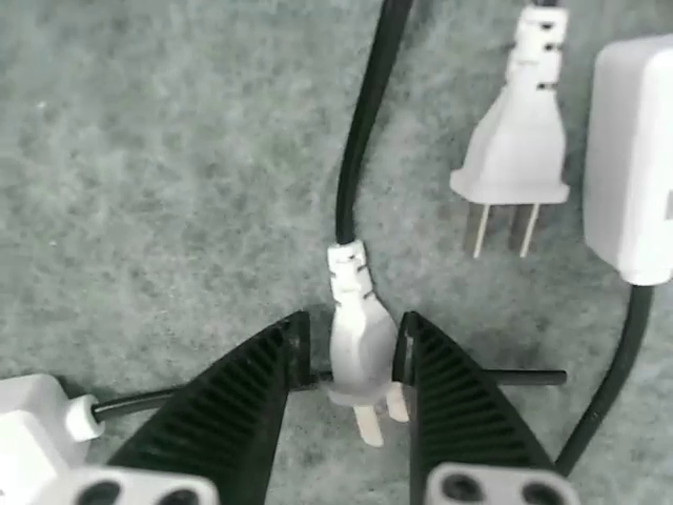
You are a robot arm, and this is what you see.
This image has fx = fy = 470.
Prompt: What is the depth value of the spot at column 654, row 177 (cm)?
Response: 10cm

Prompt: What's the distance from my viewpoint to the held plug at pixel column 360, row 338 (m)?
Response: 0.12m

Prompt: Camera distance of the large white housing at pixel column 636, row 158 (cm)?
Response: 10cm

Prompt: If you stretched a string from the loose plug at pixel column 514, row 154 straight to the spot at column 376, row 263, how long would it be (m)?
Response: 0.04m

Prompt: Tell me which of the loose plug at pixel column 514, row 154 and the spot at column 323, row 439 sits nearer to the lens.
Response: The loose plug at pixel column 514, row 154

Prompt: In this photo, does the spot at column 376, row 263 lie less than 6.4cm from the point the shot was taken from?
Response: Nope

